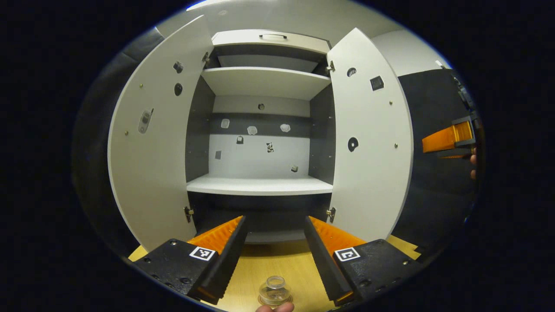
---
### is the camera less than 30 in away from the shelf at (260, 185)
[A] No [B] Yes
B

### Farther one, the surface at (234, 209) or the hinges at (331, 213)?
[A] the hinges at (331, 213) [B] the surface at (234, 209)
B

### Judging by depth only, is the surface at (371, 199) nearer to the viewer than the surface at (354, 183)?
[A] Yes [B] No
A

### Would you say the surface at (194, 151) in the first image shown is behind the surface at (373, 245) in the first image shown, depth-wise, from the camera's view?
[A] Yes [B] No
A

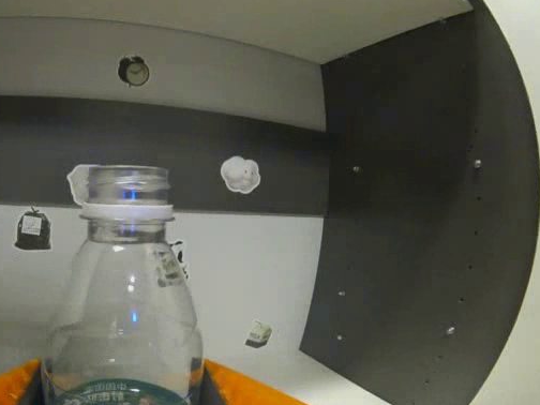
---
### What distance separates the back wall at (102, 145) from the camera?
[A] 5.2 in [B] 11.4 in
B

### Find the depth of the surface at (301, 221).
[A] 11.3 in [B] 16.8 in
B

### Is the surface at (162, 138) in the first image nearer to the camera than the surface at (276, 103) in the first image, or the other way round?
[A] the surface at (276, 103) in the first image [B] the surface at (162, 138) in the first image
B

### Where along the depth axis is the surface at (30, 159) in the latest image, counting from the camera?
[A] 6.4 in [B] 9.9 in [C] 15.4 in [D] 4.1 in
B

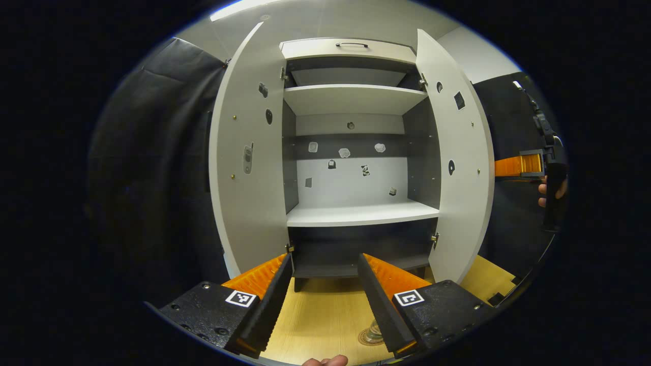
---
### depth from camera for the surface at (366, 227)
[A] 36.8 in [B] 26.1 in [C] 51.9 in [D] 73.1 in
B

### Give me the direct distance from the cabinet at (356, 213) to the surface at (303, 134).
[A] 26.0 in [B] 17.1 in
B

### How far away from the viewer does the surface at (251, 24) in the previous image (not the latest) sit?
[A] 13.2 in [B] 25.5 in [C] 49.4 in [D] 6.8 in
A

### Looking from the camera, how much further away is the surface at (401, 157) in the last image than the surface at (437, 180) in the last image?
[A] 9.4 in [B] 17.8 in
A

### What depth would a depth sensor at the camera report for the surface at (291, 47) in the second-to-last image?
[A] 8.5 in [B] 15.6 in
B

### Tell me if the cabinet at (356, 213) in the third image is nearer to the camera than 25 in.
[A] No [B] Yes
B

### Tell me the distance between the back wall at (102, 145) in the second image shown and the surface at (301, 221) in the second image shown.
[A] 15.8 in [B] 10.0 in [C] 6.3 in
B

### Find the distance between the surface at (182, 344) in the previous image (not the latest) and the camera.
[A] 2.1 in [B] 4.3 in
B

